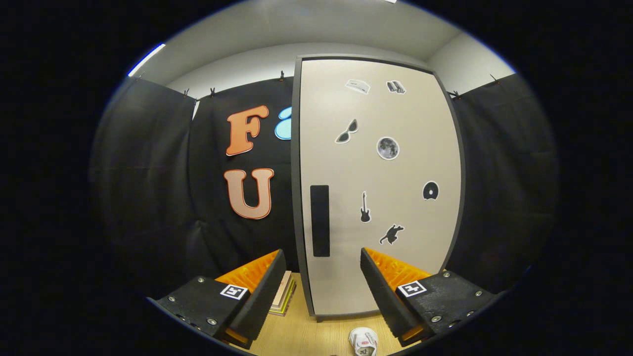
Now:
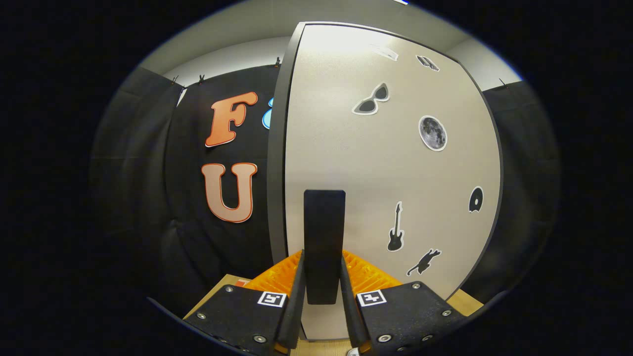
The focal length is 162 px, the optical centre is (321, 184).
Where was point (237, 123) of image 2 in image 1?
[253, 135]
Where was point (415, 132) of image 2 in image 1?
[374, 150]
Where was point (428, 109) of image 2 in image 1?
[386, 131]
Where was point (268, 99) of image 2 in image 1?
[278, 112]
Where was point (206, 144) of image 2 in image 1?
[227, 153]
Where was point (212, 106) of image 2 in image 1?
[228, 118]
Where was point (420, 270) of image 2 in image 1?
[390, 240]
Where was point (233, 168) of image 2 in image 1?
[253, 173]
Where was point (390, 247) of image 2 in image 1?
[362, 219]
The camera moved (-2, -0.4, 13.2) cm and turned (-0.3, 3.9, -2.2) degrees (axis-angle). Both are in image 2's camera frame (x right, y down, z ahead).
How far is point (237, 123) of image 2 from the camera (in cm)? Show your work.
In image 1: (253, 135)
Lens distortion: too large to triangulate
Depth by eye: about 63.9 cm
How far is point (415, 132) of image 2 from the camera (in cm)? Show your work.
In image 1: (374, 150)
Lens distortion: too large to triangulate
Depth by eye: about 13.8 cm
